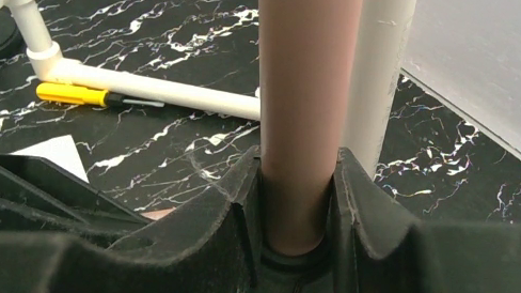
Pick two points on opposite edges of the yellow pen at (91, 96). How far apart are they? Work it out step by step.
Actual size ≈ 14.3 cm
Opposite edges: (36, 90), (162, 105)
Size in pixels = √((162 - 36)² + (105 - 90)²) = 127 px
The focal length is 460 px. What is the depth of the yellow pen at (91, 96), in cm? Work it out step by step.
Depth = focal length · actual size / size in pixels = 460 · 14.3 / 127 = 51.8 cm
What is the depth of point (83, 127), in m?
0.51
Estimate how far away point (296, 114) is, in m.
0.09
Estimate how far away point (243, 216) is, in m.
0.10
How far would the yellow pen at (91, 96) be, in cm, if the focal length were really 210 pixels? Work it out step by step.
Depth = focal length · actual size / size in pixels = 210 · 14.3 / 127 = 23.6 cm
